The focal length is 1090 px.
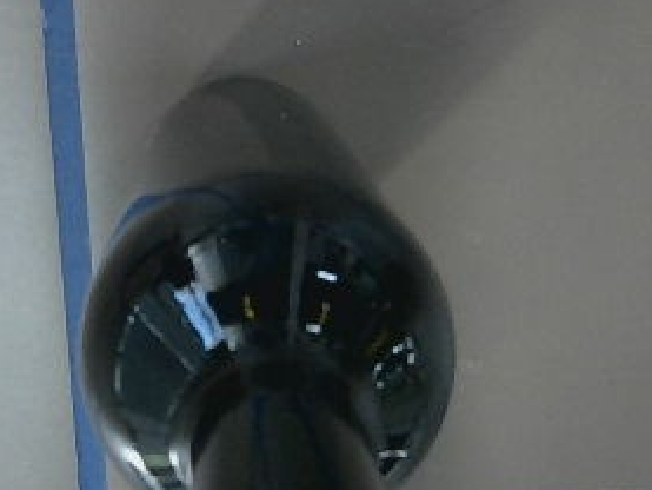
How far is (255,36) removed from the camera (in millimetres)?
338

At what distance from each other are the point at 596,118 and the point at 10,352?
0.206m

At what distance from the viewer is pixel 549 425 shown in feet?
1.270

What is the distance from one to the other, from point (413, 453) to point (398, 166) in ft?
0.520

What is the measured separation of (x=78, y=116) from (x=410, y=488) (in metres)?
0.174

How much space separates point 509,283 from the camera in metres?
0.370

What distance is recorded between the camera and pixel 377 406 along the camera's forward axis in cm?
19.6

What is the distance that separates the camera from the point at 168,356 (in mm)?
188

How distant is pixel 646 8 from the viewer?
0.349 m

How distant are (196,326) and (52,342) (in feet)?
0.611

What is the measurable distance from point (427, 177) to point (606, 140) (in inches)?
2.27

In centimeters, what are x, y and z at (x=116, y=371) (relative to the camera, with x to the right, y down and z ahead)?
(-3.8, 2.3, 19.6)

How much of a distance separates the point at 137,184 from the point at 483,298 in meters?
0.121

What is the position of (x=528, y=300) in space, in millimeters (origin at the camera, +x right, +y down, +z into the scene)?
(67, 19, 373)

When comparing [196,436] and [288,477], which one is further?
[196,436]

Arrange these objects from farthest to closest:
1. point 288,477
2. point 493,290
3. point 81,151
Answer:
1. point 493,290
2. point 81,151
3. point 288,477

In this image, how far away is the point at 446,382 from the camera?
213 millimetres

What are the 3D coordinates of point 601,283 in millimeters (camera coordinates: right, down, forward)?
(91, 13, 374)

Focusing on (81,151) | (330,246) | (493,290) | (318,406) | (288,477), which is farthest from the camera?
(493,290)

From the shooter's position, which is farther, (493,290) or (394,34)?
(493,290)

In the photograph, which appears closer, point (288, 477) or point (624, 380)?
point (288, 477)

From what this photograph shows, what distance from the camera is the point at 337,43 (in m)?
0.341

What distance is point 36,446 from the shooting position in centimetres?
36.9
